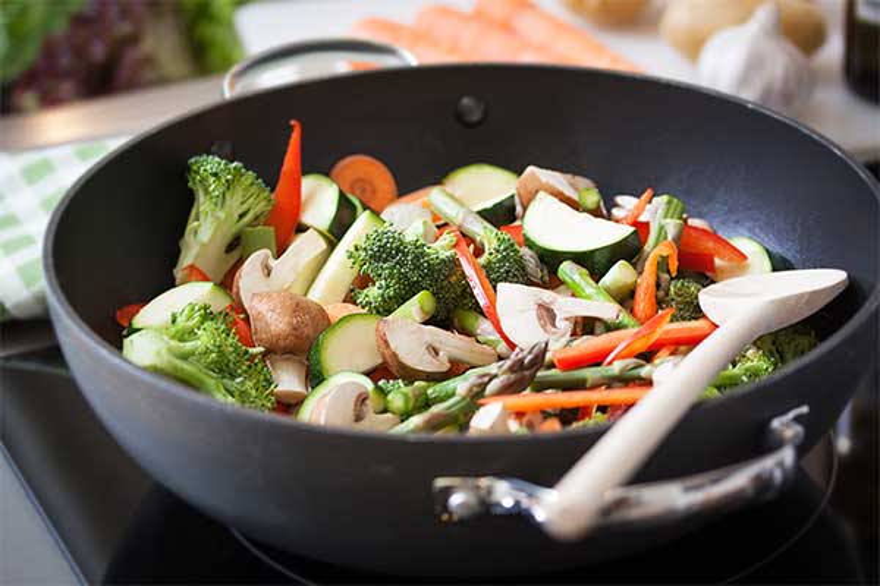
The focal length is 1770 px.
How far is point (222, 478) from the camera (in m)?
0.60
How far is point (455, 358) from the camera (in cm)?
68.9
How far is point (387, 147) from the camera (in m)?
0.87
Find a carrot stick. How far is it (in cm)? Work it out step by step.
Position in the image: (568, 399)
Opposite edges: (480, 403), (647, 393)
Span in the image = √((647 - 480)² + (403 - 393)²) = 167 px
Physical span ≈ 5.9 cm
Distance = focal length · physical span / span in the image = 1770 · 5.9 / 167 = 62.5 cm
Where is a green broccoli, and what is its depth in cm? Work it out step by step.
Position in the image: (204, 356)
Opposite edges: (137, 331), (273, 387)
Span in the image = √((273 - 137)² + (387 - 331)²) = 147 px
Physical span ≈ 5.5 cm
Distance = focal length · physical span / span in the image = 1770 · 5.5 / 147 = 66.2 cm
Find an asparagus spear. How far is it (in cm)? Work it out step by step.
Position in the image: (478, 388)
Opposite edges: (392, 432), (546, 350)
Span in the image = √((546 - 392)² + (432 - 350)²) = 174 px
Physical span ≈ 6.2 cm
Distance = focal length · physical span / span in the image = 1770 · 6.2 / 174 = 63.1 cm
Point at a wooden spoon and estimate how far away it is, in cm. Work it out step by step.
Position in the image: (685, 384)
Opposite edges: (544, 528), (805, 270)
Span in the image = √((805 - 544)² + (528 - 270)²) = 367 px
Physical span ≈ 11.7 cm
Distance = focal length · physical span / span in the image = 1770 · 11.7 / 367 = 56.4 cm
